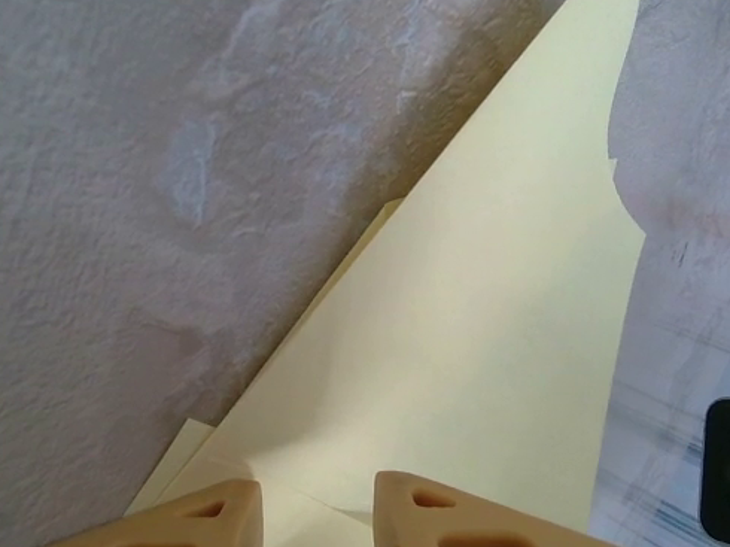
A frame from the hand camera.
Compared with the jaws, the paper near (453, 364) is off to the right.
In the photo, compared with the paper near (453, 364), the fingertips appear lower.
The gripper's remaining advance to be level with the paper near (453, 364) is 0.036 m.
